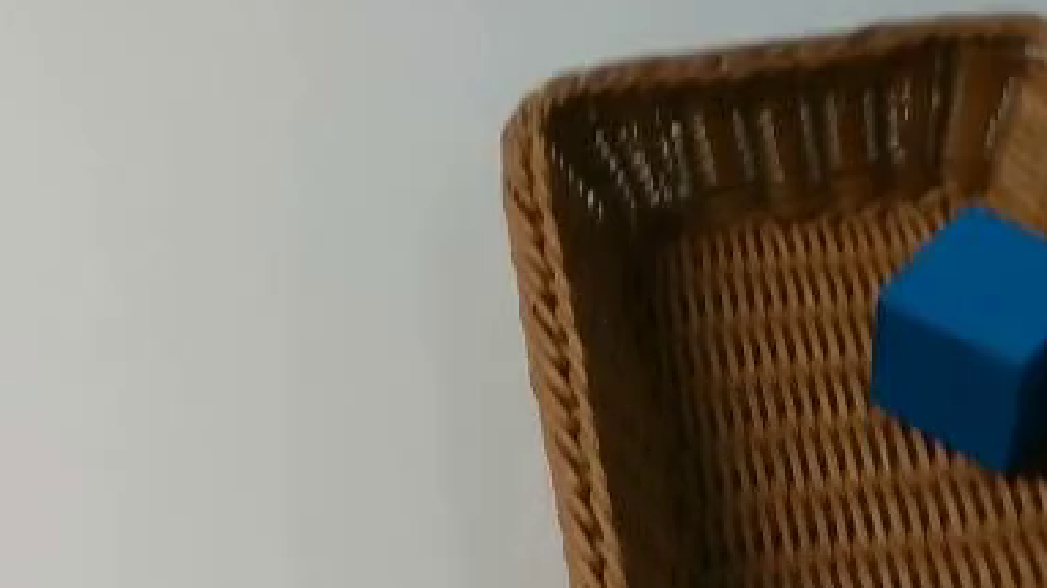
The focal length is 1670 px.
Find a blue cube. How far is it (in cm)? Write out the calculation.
Pixel: (988, 324)
Edge pixels: (934, 436), (1035, 235)
Size in the image = sqrt((1035 - 934)^2 + (436 - 235)^2) = 225 px
Physical size ≈ 6.6 cm
Depth = focal length * physical size / size in the image = 1670 * 6.6 / 225 = 49.0 cm
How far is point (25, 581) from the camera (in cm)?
49.5
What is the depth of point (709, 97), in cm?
55.7
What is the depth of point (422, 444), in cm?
52.8
